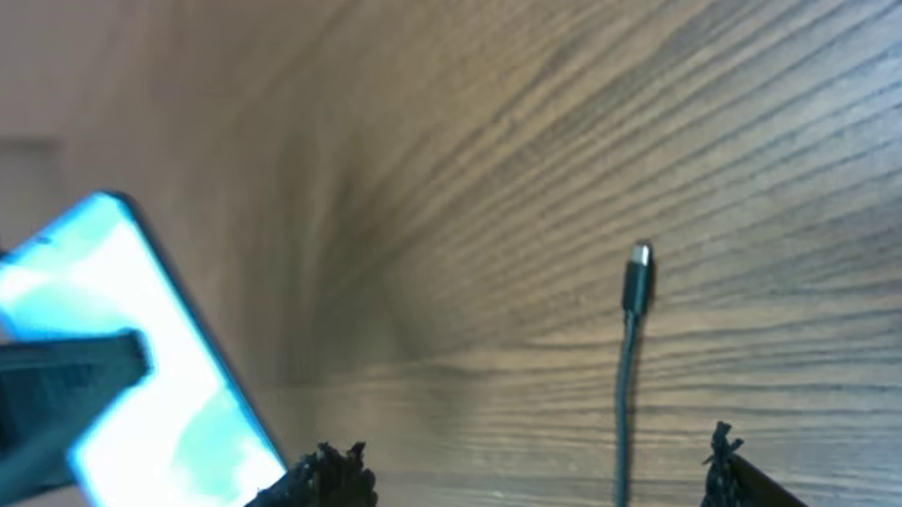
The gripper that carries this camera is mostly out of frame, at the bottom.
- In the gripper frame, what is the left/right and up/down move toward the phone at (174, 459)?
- Move the gripper 146 millimeters to the left and 92 millimeters down.
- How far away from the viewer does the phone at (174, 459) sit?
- 228 millimeters, roughly.
